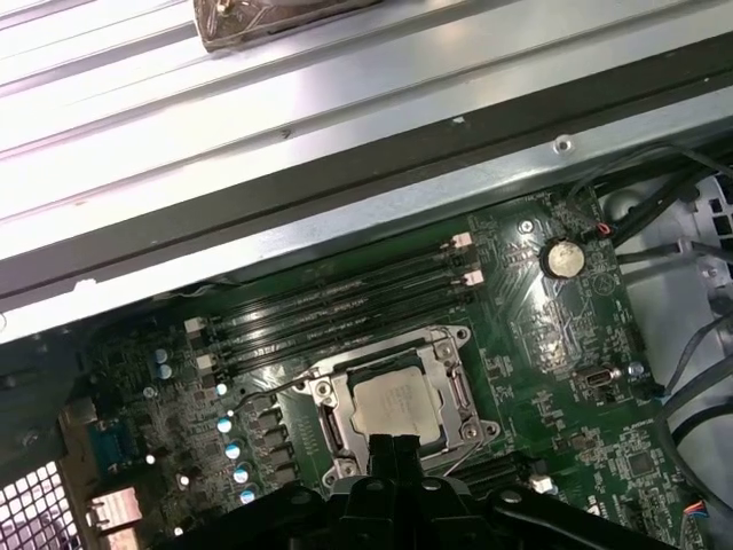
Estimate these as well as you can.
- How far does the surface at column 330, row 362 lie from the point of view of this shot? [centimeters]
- 25.1 centimeters.
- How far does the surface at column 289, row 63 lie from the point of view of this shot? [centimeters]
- 27.9 centimeters.
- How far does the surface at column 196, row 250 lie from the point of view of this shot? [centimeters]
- 10.5 centimeters.
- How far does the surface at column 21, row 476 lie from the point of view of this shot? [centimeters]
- 19.5 centimeters.
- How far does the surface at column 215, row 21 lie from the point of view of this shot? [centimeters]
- 26.9 centimeters.
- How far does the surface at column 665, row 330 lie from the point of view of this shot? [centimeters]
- 26.6 centimeters.
